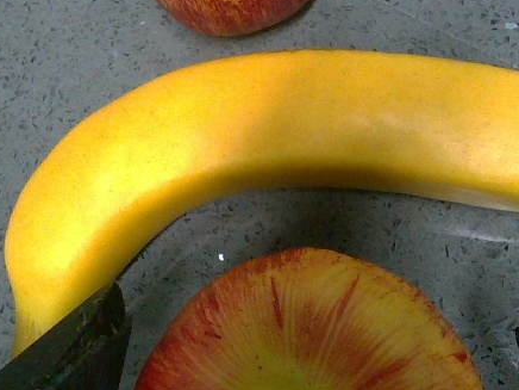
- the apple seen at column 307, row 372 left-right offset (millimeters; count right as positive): -3
